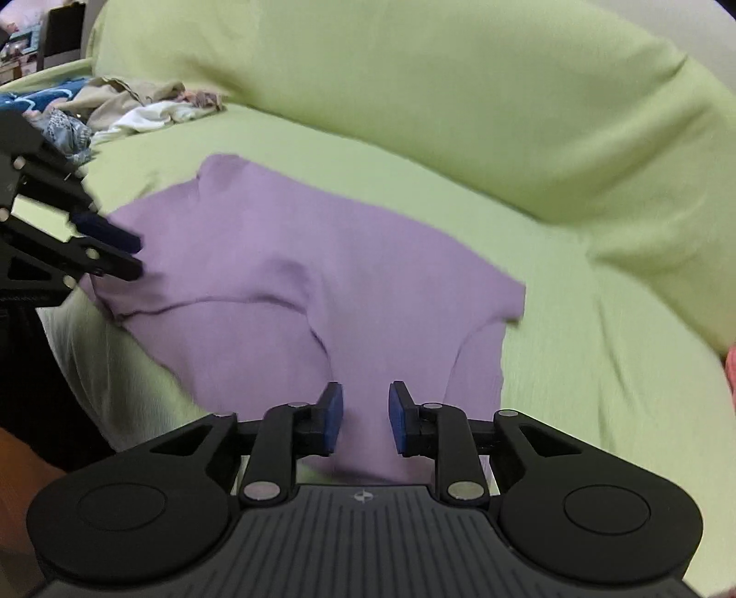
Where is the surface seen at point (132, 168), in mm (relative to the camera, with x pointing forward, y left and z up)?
(350, 317, 200)

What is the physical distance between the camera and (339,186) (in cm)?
41.4

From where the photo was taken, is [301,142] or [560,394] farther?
[301,142]

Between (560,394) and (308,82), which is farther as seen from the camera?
(308,82)

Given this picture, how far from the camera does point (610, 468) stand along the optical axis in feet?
0.179

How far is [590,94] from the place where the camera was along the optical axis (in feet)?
1.208

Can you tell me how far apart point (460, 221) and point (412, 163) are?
18.9cm

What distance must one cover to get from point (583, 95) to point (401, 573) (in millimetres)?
607

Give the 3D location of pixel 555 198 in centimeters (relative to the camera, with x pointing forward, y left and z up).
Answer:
(50.9, -32.5, 20.6)

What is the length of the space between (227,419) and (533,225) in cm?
56.6

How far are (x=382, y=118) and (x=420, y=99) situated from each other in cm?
7.8

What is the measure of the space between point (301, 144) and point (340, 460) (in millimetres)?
503

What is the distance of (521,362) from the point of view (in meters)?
0.280

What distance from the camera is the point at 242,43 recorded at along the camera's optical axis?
529 mm

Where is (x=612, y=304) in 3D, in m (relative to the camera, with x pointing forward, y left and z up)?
(0.413, -0.357, 0.018)

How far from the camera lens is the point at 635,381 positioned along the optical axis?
30.6 centimetres

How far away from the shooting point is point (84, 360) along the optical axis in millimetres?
169

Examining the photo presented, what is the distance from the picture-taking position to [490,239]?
0.425m

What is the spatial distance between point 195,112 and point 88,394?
0.572 metres

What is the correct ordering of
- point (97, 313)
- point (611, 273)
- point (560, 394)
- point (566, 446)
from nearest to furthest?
point (566, 446)
point (97, 313)
point (560, 394)
point (611, 273)

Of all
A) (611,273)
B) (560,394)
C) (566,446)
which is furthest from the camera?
(611,273)

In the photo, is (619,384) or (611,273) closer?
(619,384)

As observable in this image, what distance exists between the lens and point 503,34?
14.46 inches
